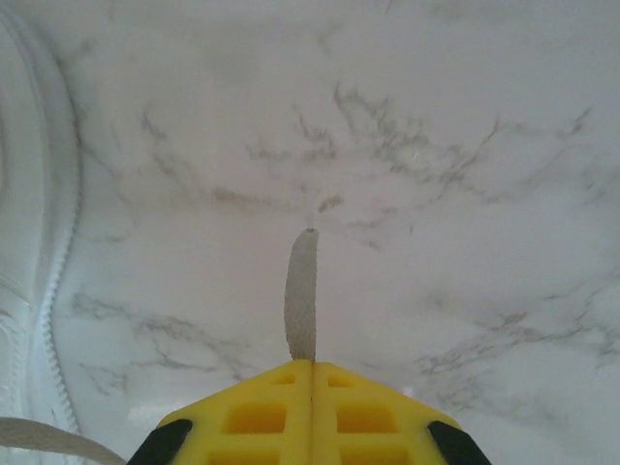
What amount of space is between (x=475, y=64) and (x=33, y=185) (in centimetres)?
22.7

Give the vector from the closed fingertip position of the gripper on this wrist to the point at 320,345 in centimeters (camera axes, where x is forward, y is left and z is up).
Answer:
(12.6, -0.5, -2.7)

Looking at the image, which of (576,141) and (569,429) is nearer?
(576,141)

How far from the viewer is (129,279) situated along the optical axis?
20.6 cm

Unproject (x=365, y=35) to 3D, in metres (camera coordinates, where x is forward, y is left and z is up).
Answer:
(0.202, -0.030, 0.107)

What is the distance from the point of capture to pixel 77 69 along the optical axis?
19.2 cm

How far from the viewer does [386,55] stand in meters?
0.204

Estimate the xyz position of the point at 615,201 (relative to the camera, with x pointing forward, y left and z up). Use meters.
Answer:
(0.225, -0.182, 0.021)

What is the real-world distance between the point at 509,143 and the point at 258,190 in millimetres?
144

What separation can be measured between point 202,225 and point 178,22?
105 millimetres

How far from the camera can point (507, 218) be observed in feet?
0.722

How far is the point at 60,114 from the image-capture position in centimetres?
18.2

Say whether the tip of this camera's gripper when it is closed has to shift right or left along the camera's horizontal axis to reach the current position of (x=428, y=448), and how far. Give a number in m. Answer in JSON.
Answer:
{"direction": "right", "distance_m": 0.017}

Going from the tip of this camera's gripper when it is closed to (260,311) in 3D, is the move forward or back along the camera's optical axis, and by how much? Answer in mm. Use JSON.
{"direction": "forward", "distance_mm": 121}

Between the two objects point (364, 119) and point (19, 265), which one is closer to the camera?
point (19, 265)

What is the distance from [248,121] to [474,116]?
0.410ft

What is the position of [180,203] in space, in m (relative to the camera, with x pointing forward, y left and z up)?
(0.204, 0.069, 0.017)

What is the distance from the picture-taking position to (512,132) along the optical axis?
21.5cm

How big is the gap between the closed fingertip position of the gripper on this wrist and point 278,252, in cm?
12.2

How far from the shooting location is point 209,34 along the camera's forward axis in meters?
0.196

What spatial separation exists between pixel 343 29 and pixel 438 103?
0.065m

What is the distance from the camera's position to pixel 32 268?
0.537ft

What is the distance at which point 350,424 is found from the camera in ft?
0.238

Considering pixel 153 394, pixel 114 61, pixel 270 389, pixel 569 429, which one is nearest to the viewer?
pixel 270 389

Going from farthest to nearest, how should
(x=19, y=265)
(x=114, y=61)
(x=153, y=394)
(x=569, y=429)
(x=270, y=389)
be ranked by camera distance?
1. (x=569, y=429)
2. (x=153, y=394)
3. (x=114, y=61)
4. (x=19, y=265)
5. (x=270, y=389)

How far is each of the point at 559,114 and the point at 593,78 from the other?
0.028m

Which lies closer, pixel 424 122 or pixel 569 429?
pixel 424 122
